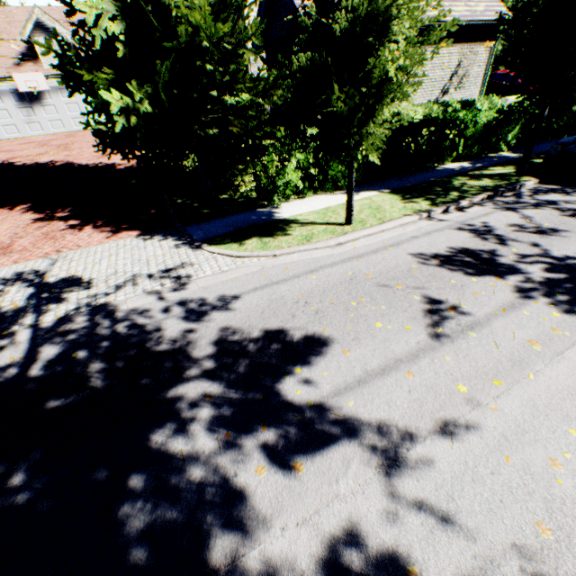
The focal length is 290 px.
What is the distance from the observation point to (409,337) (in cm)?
435

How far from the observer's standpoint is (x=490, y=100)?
591 inches

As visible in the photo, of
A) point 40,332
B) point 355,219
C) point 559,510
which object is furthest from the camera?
point 355,219

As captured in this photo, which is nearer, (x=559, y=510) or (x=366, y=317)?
(x=559, y=510)

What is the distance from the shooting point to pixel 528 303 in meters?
4.77

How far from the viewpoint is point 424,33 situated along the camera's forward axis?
5.21 metres

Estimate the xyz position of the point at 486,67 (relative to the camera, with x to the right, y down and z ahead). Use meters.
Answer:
(10.18, -11.33, 14.77)

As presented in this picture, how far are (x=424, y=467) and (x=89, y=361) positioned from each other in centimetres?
471

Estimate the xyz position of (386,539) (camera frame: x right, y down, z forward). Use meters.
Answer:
(0.85, 2.16, 2.47)

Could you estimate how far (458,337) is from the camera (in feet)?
14.1

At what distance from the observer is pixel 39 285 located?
629 centimetres

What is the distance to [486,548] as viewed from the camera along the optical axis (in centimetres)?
239

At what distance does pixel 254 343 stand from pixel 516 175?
11.0m

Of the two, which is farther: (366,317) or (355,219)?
(355,219)

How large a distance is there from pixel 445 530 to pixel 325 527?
103 centimetres

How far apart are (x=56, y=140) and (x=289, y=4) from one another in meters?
17.3

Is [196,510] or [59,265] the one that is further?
[59,265]

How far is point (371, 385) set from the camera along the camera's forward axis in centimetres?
371

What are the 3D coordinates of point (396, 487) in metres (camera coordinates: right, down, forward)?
(1.05, 1.92, 2.78)

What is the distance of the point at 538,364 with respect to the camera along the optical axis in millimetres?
3799

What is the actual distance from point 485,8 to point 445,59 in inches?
119

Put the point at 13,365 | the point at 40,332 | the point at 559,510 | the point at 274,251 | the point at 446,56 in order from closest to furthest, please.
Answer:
the point at 559,510 < the point at 13,365 < the point at 40,332 < the point at 274,251 < the point at 446,56

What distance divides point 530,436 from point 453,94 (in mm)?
17363
